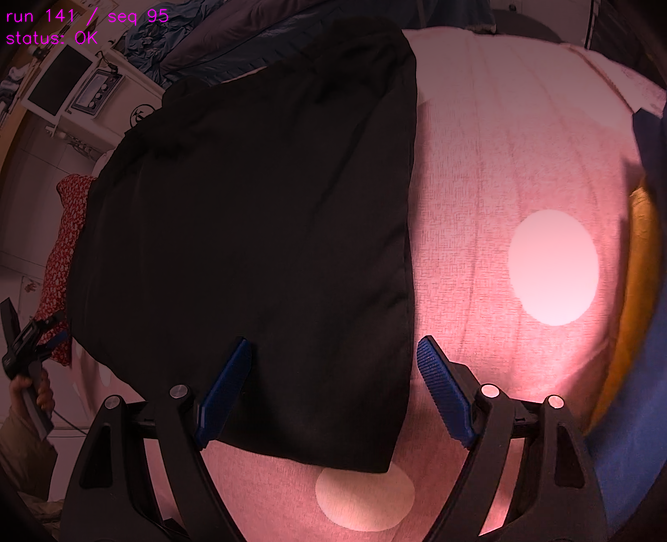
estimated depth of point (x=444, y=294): 13.8 centimeters.
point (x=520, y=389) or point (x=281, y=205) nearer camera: Point (x=520, y=389).
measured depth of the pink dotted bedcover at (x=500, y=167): 13.4 centimeters.
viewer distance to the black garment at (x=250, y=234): 15.9 centimeters.
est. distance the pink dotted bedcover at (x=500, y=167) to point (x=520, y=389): 14.1 centimeters.
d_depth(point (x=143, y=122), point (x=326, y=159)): 4.8 centimeters.
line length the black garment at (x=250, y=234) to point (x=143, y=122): 23.6 centimeters.
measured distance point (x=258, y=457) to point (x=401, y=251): 16.7 centimeters.
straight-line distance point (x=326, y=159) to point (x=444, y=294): 11.1 centimeters.
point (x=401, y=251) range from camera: 13.5 centimeters.
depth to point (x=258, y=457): 13.8 centimeters.
